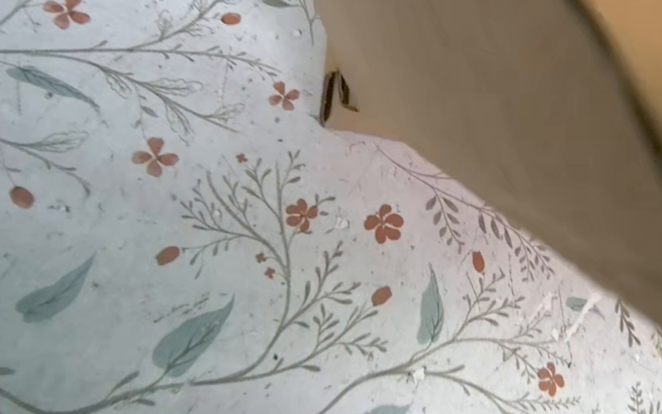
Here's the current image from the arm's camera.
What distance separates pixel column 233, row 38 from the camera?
That's 0.224 metres.
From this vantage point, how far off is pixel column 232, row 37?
Around 0.225 metres.
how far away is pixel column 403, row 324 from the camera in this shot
Approximately 0.212 metres.
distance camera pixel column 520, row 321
That's 0.221 metres.
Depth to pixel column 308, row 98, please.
0.225 metres, roughly.
